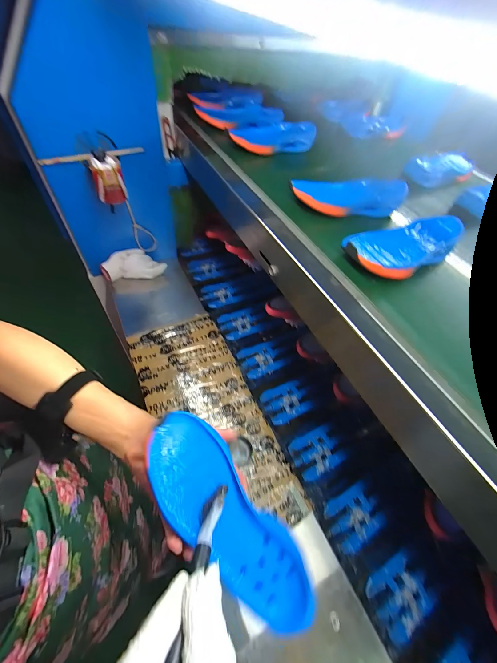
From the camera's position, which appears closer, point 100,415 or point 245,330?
point 100,415

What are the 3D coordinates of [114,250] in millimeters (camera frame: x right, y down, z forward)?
(-423, -255, 847)

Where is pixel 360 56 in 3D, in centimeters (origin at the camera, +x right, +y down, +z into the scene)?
(29.7, -73.1, 71.6)

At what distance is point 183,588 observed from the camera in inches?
8.34

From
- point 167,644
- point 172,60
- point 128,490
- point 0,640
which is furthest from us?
point 172,60

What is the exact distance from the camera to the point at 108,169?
1.965 feet

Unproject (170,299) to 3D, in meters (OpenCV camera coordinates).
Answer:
(-0.294, -0.122, 1.021)

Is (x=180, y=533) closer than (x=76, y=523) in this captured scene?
Yes

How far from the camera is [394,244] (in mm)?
433

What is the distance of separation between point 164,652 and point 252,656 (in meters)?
0.399

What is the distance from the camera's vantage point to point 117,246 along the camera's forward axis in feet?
2.754

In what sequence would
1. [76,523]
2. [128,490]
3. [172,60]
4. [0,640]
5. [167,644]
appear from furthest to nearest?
[172,60] > [128,490] > [76,523] > [0,640] > [167,644]

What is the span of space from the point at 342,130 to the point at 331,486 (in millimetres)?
1001

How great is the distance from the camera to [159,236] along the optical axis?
945mm

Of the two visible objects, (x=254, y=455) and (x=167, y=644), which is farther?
(x=254, y=455)

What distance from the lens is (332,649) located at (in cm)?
44.4

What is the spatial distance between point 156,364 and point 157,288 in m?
0.327

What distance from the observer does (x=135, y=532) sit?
19.35 inches

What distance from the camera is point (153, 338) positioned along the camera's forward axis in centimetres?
73.6

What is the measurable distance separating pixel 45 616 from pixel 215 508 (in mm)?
192

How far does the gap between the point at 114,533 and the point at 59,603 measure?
16.1 cm

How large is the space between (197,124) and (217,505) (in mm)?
829

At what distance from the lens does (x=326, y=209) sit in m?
0.488
